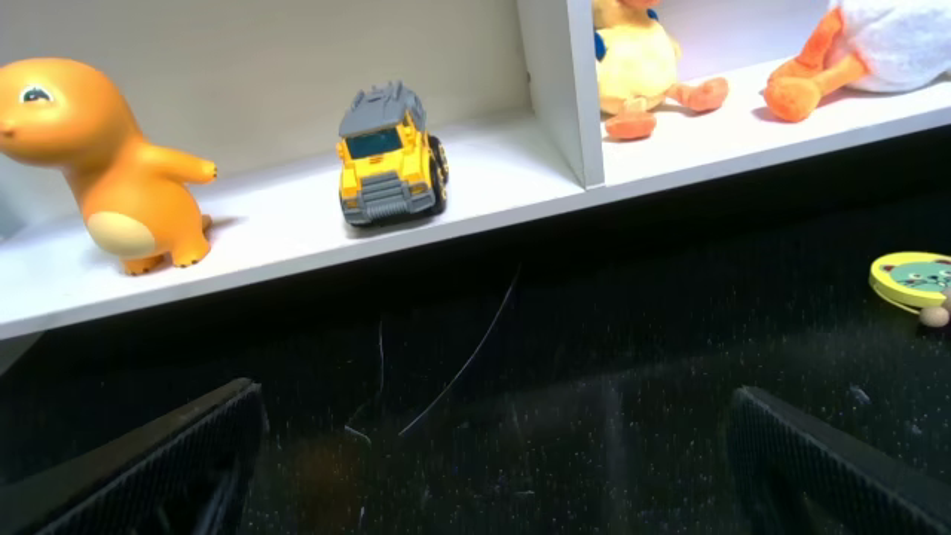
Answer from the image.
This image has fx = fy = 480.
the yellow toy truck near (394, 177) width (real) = 2.7 inches
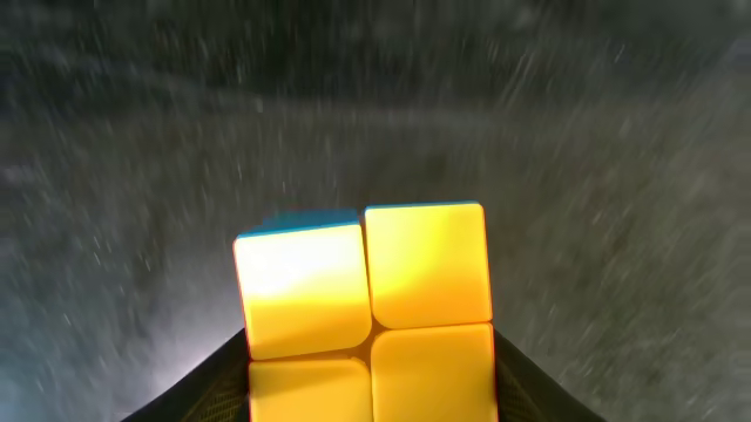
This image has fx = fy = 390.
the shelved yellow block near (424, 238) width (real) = 1.0 inches
